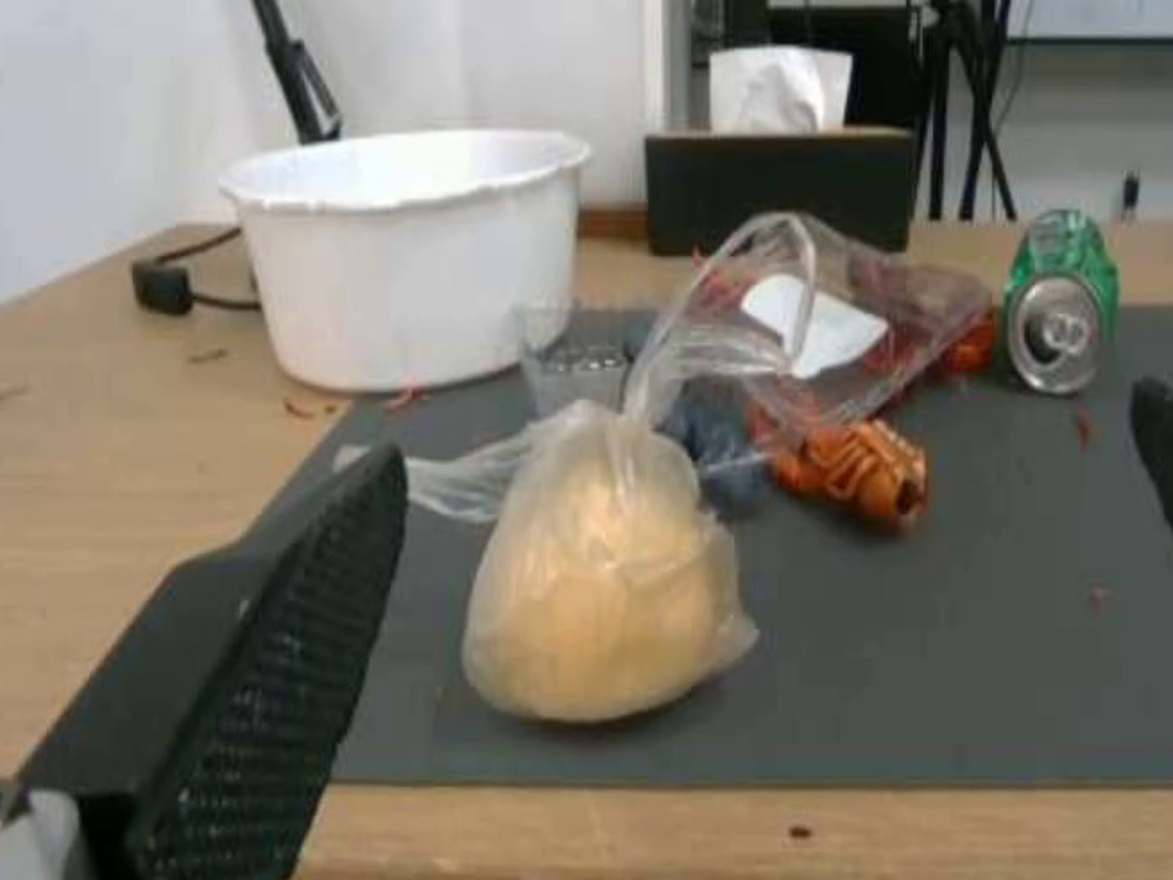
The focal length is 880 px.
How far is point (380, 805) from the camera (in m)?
0.258
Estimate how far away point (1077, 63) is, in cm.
268.0
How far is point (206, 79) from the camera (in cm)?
84.7
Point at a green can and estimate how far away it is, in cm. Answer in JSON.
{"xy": [1064, 287], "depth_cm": 48.4}
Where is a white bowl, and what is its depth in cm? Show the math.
Location: (402, 246)
Edge pixels: (257, 274), (573, 245)
Apparent size = sqrt((573 - 257)**2 + (274 - 245)**2) = 317 px
Physical size ~ 18.2 cm
Distance from the camera = focal length * physical size / apparent size = 880 * 18.2 / 317 = 50.5 cm
